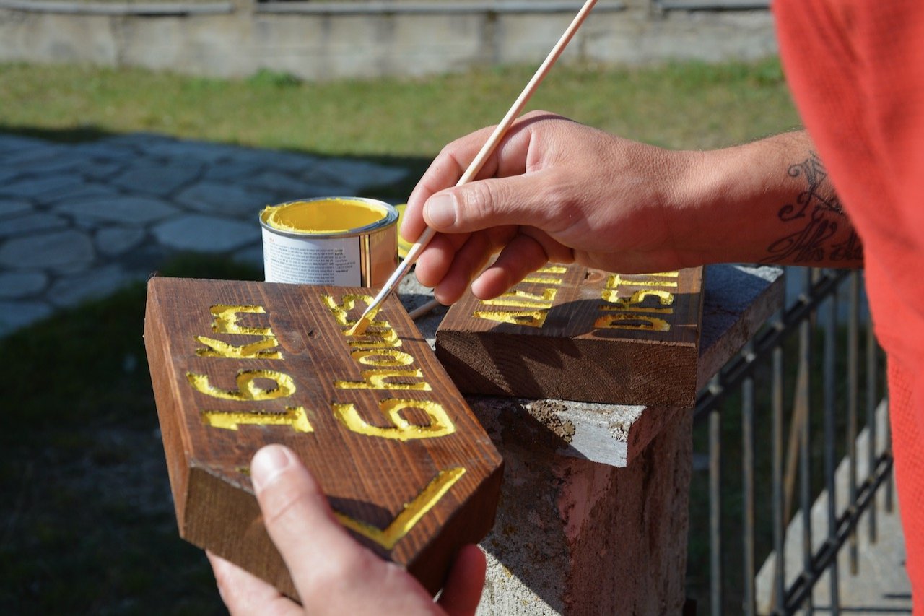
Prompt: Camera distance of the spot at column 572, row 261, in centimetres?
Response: 98.6 cm

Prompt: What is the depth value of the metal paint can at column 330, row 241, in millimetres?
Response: 933 mm

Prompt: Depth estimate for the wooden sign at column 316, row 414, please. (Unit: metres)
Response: 0.768 m

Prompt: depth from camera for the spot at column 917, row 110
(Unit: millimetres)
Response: 611 mm

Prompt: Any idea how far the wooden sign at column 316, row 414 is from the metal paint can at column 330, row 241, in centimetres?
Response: 19.1 cm

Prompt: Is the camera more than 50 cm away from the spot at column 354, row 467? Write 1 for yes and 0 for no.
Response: 1

